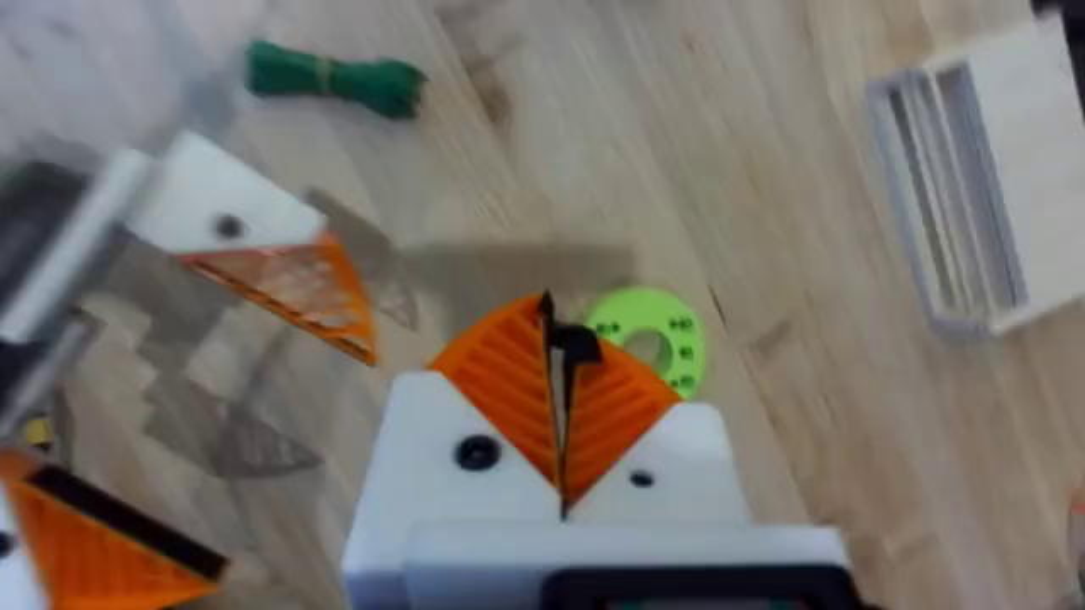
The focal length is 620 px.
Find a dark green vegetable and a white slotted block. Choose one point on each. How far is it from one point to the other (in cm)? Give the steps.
Dark green vegetable: at (331, 77), depth ≈ 35.9 cm
White slotted block: at (973, 170), depth ≈ 41.9 cm
Offset across the image ≈ 41.5 cm
Depth offset = 41.9 - 35.9 = 6.0 cm
Straight-line distance = √(offset across the image² + depth offset²) = √(41.5² + 6.0²) = 41.9 cm
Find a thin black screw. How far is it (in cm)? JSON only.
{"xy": [573, 346], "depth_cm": 18.0}
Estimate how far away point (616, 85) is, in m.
0.412
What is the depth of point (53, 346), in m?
0.228
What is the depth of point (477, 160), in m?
0.400
